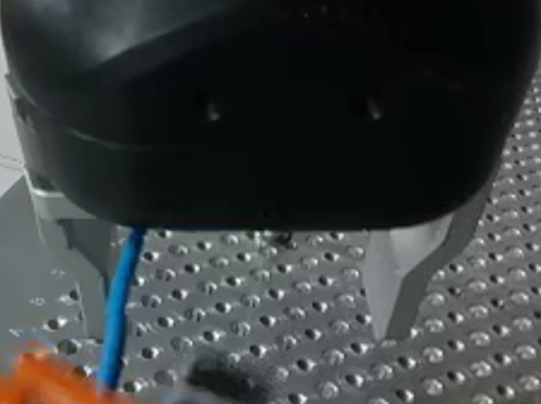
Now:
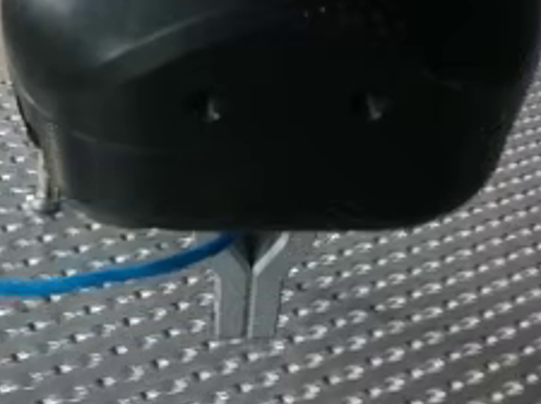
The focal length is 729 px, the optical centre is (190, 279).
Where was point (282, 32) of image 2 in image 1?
on the gripper
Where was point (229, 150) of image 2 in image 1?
on the gripper
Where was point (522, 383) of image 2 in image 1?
out of view
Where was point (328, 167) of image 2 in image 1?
on the gripper
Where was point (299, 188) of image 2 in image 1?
on the gripper
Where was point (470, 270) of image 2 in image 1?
out of view
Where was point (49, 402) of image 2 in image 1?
out of view
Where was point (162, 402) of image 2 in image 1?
out of view
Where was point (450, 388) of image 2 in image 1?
out of view
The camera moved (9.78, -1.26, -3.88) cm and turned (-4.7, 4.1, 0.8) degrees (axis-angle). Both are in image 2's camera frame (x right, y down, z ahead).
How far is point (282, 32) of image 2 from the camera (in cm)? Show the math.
Same point in image 1: it moves with the camera, so can't triangulate
Estimated depth ≈ 7.3 cm
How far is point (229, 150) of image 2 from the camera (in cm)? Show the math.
Same point in image 1: it moves with the camera, so can't triangulate
Estimated depth ≈ 8.4 cm
